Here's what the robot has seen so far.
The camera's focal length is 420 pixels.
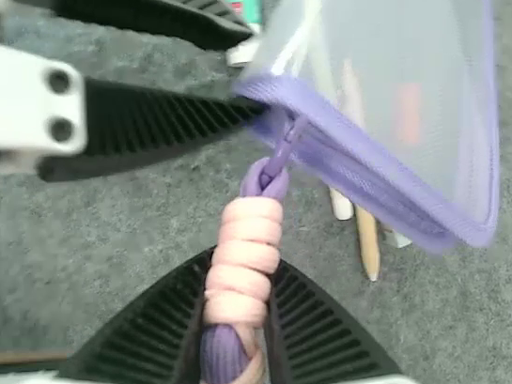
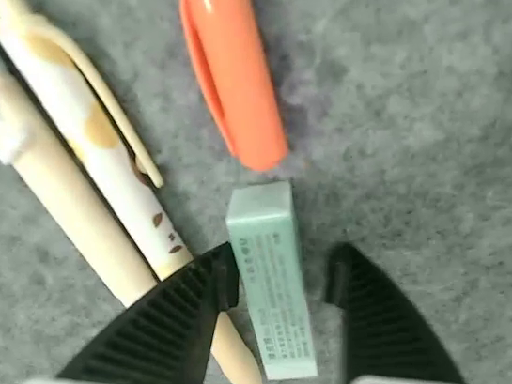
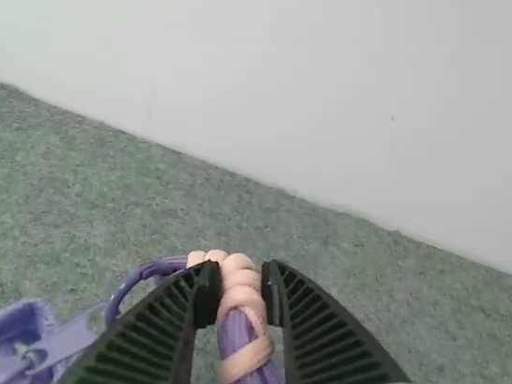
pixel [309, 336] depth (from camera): 0.092 metres.
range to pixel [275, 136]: 0.444 metres.
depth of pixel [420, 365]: 0.363 metres.
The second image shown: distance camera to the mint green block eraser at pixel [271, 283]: 0.109 metres.
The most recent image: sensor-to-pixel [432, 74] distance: 0.363 metres.
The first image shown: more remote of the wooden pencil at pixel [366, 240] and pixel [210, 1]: The wooden pencil at pixel [366, 240].
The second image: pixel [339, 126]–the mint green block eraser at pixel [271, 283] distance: 0.043 metres.
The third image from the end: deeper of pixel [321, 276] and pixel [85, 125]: Pixel [321, 276].
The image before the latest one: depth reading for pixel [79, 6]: 0.094 metres.
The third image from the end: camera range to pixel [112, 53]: 0.239 metres.
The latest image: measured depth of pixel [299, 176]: 0.473 metres.
